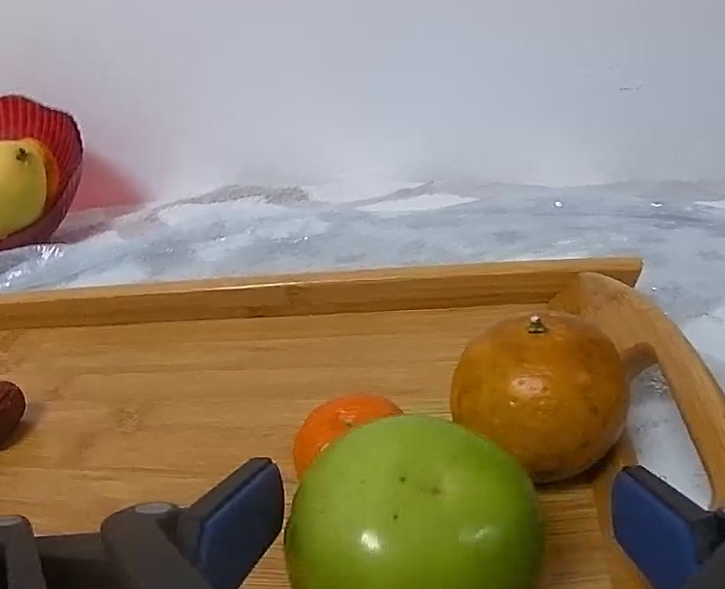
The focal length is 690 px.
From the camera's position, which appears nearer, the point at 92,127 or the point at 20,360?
the point at 20,360

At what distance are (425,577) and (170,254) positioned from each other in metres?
0.37

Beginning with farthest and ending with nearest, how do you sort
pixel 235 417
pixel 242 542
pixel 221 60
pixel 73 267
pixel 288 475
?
pixel 221 60 → pixel 73 267 → pixel 235 417 → pixel 288 475 → pixel 242 542

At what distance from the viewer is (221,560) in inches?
4.13

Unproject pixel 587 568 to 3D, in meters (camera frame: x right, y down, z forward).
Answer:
(0.058, 0.073, 0.166)

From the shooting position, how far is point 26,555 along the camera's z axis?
0.261 feet

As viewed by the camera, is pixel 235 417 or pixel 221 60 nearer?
pixel 235 417

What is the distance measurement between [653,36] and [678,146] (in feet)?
0.35

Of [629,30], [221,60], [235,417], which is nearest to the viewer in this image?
[235,417]

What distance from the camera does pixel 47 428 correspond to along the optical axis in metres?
0.26

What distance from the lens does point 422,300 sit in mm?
307

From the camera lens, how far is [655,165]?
0.59 meters

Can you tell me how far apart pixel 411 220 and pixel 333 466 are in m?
0.34

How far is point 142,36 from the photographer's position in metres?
0.60

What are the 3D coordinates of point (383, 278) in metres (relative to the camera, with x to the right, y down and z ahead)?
(0.009, -0.007, 0.307)

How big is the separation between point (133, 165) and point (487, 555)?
61.8 centimetres

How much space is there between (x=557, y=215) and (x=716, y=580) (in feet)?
1.26

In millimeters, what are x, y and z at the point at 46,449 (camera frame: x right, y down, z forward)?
(-124, 59, 246)

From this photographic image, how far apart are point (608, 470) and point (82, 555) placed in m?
0.16

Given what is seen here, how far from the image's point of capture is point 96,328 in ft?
1.09

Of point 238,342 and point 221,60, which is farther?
point 221,60

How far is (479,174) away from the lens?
61.9 cm

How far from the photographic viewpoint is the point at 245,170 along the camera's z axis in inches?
25.50
